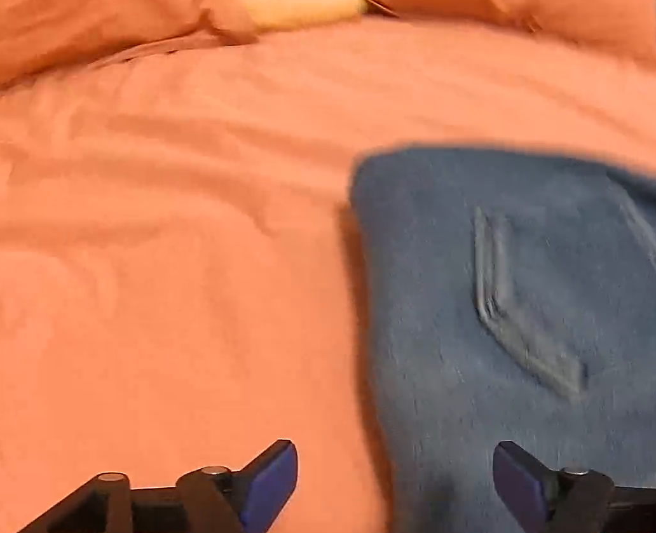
Input: I need to know which is nearer the camera, the pants at (x=571, y=306) or the spot at (x=404, y=502).
Output: spot at (x=404, y=502)
Input: distance camera the spot at (x=55, y=212)
Give it in cm. No need to be exact. Just the number.
Output: 34
Input: Of the spot at (x=337, y=11) and the spot at (x=484, y=474), which is a longer way from the camera?
Output: spot at (x=337, y=11)
Input: Assess if the spot at (x=380, y=155) is at a larger distance from the camera than the spot at (x=63, y=514). True or false?
Output: True
Input: What's the z-distance of the spot at (x=135, y=331) from the camera, in cm? No need to be exact. Just the number.
Output: 26
